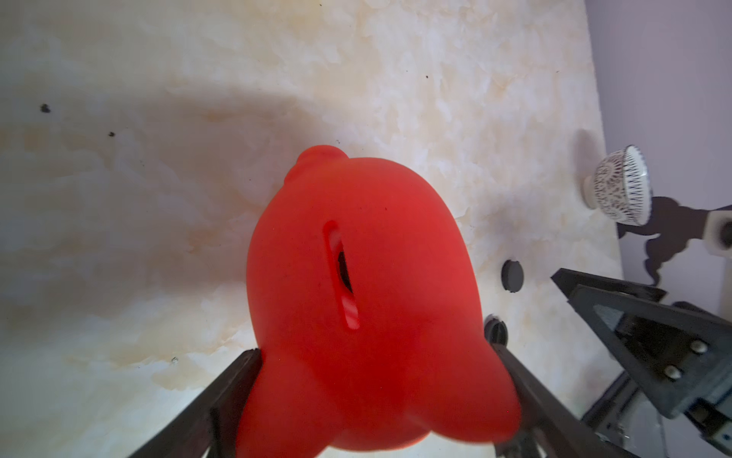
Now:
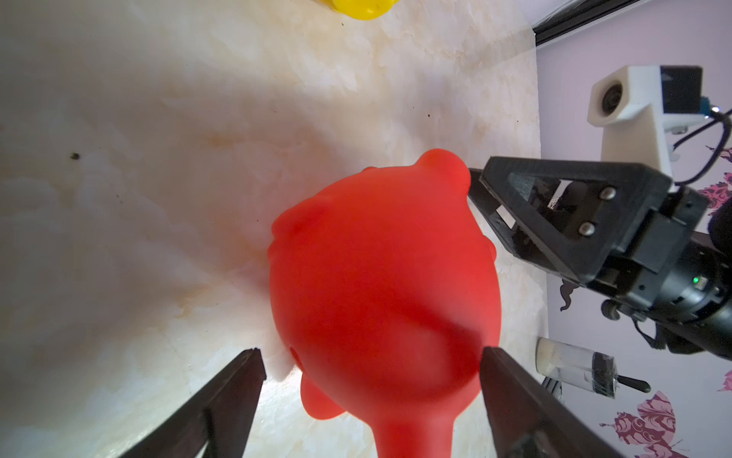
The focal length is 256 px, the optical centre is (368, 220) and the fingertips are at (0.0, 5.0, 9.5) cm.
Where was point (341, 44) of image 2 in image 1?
[320, 22]
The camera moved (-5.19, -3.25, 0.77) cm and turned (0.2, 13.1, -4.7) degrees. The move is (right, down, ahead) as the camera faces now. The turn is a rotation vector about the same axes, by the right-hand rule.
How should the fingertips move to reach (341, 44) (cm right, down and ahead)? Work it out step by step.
Same point in image 1: (320, 22)
Lens distortion: small
Without the rotation = (320, 22) rotated by (-0.2, -13.1, 4.7) degrees = (274, 5)
Disparity in x = 274 - 341 = -67 px
Pixels from centre = 274 - 368 = -94 px
Depth = (focal length * move right - pixels from centre * move ahead) / disparity = (256 * (-5.19) - (-94) * 0.77) / (-67) = (-1328.64 - (-72.38)) / (-67) = -1256.26 / (-67) = 18.8 cm
Right of the camera ~ -2.0 cm
Down from the camera ~ -12.1 cm
Offset = (right, down, depth) - fingertips = (-2.0, -12.1, 18.8) - (0.0, 5.0, 9.5) = (-2.0, -17.1, 9.3) cm
Would the fingertips close on that exact spot? no
